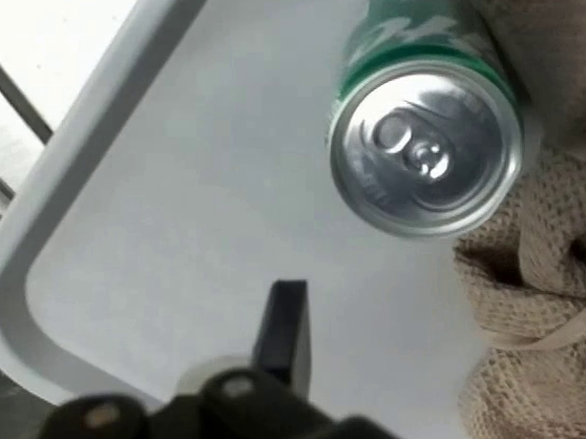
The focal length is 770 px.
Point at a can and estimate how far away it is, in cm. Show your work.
Pixel: (427, 122)
Edge pixels: (333, 108), (517, 108)
Apparent size = 517 - 333 = 184 px
Real size ≈ 4.9 cm
Distance = focal length × real size / apparent size = 770 × 4.9 / 184 = 20.5 cm
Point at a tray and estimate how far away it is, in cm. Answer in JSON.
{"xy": [180, 209], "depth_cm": 33.8}
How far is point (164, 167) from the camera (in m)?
0.33
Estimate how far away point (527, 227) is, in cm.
29.5
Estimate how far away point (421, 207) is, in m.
0.22
